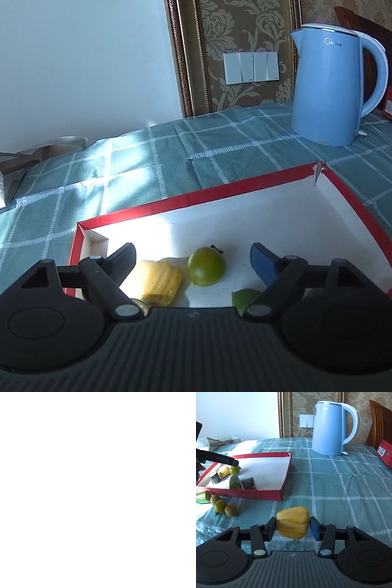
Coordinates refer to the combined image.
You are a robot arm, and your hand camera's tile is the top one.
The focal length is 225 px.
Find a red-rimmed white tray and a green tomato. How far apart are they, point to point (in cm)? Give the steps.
Red-rimmed white tray: at (360, 208), depth ≈ 20.0 cm
Green tomato: at (207, 266), depth ≈ 18.2 cm
Gap in the image plane ≈ 18.1 cm
Depth gap = 20.0 − 18.2 = 1.8 cm
Distance = √(gap in the image plane² + depth gap²) = √(18.1² + 1.8²) = 18.2 cm
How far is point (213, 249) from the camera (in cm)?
19.6
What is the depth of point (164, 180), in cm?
33.9
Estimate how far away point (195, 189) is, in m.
0.314
